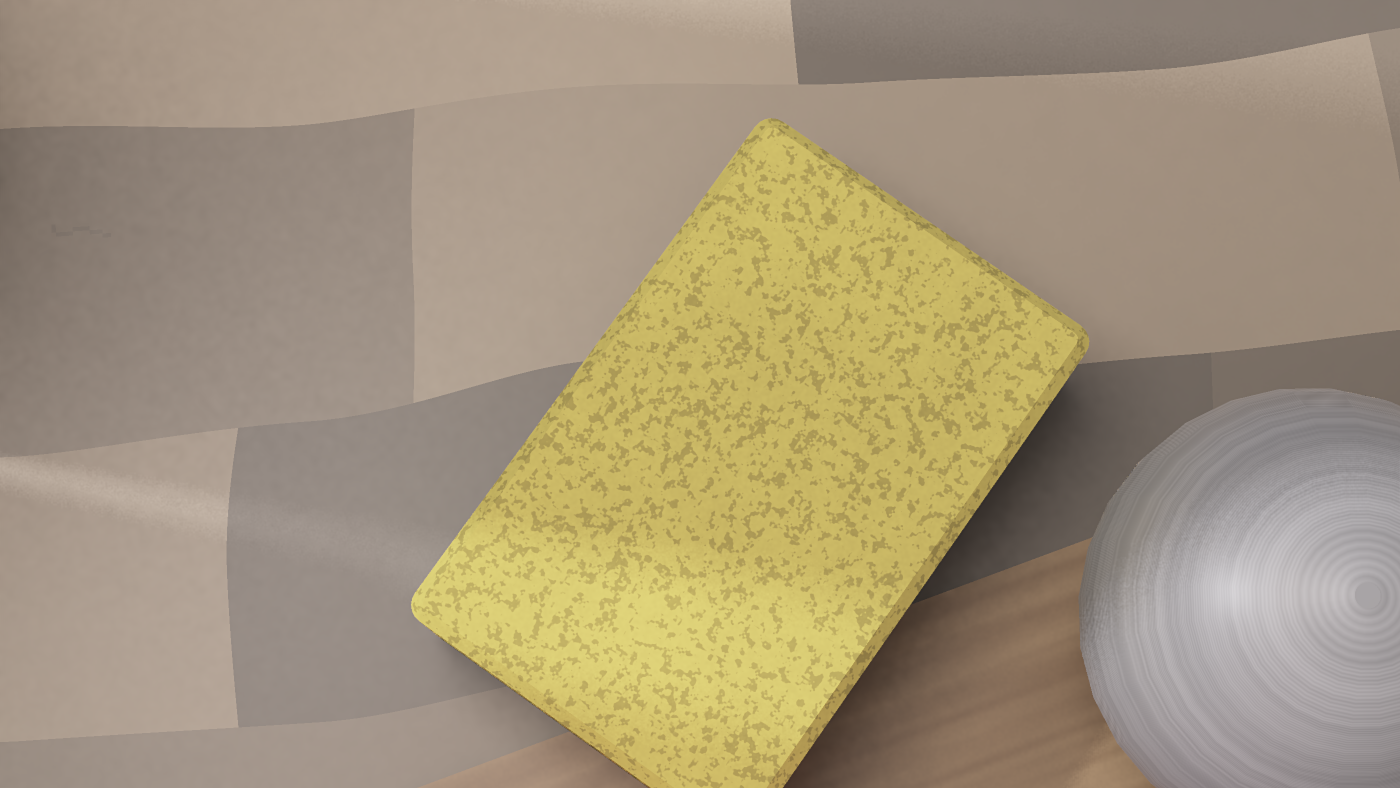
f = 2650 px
The front-to-back separation from the spot at (1349, 413) back to the spot at (603, 56) is 3 inches.
In this image, the depth of the sponge at pixel (750, 473) is roughly 16 inches.
The spot at (126, 347) sits 18 inches from the camera.
